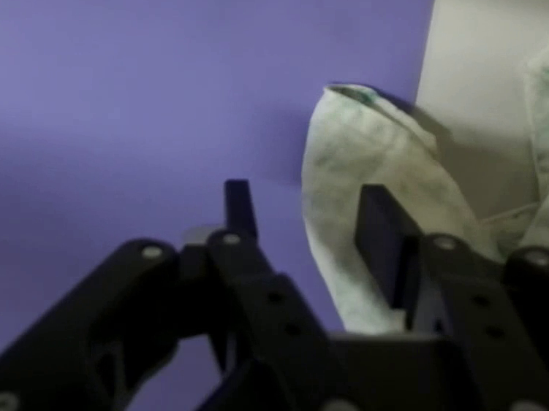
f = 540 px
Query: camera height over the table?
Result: About 8.9 in.
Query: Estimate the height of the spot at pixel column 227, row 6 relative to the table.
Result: About 0.0 in.
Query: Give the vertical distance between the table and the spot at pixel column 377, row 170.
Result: About 0.9 in.
